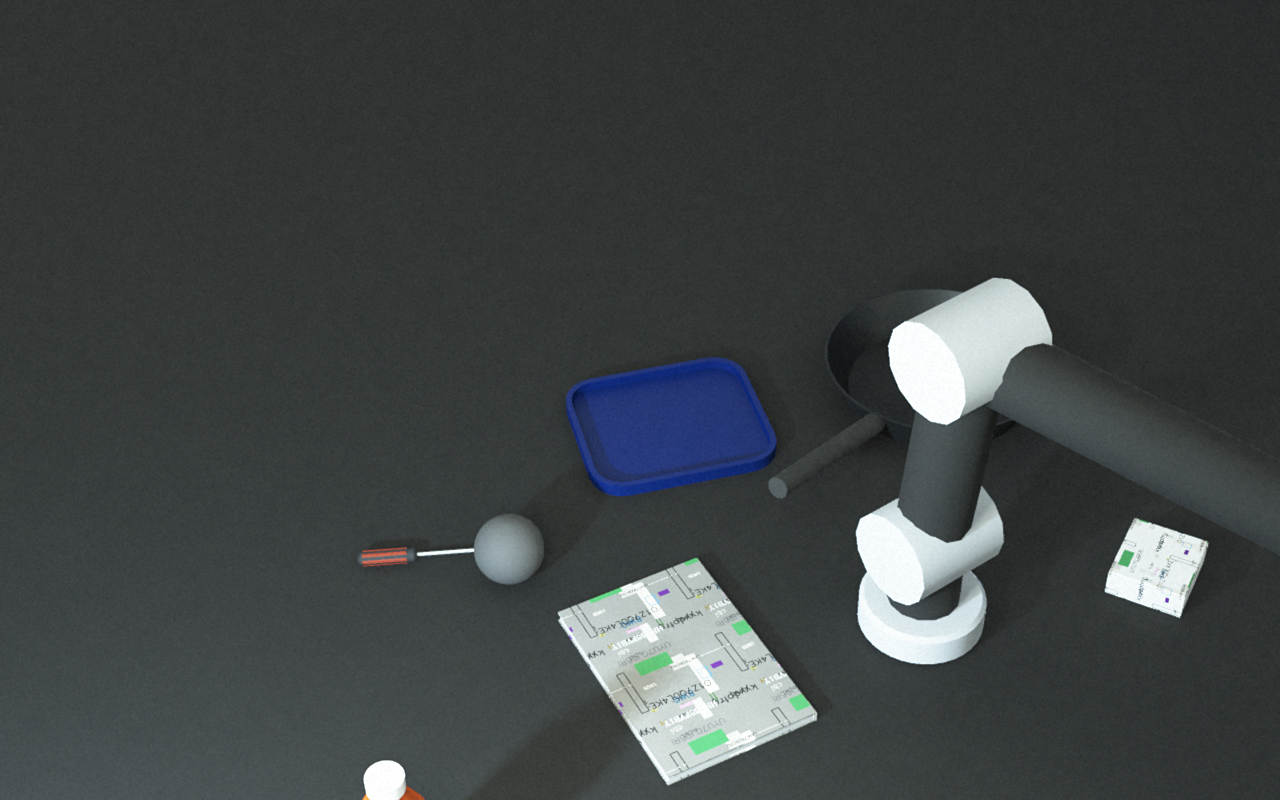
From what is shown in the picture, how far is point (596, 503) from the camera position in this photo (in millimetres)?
1806

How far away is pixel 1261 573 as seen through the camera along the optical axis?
1714mm

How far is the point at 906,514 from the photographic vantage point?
1563 millimetres

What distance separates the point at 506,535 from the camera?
1.683 metres

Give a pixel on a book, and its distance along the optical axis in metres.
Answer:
(685, 670), 1.623 metres

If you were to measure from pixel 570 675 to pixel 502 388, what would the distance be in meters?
0.414

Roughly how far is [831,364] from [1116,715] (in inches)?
19.55

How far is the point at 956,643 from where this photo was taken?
162.2 cm

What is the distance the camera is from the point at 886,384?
76.02 inches

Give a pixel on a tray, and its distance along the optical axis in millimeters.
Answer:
[669,426], 1888 millimeters

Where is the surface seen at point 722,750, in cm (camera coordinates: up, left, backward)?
(-30.1, -7.1, -155.3)

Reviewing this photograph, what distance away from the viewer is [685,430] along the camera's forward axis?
188.3cm

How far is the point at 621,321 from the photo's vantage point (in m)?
2.030

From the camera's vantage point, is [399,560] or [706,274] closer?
[399,560]

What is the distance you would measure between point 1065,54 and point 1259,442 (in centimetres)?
79.5

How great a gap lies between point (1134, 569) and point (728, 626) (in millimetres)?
383

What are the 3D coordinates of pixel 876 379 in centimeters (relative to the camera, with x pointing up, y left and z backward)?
(2.2, -25.3, -193.7)

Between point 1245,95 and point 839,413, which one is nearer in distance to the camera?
point 839,413

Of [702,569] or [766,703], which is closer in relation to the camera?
[766,703]
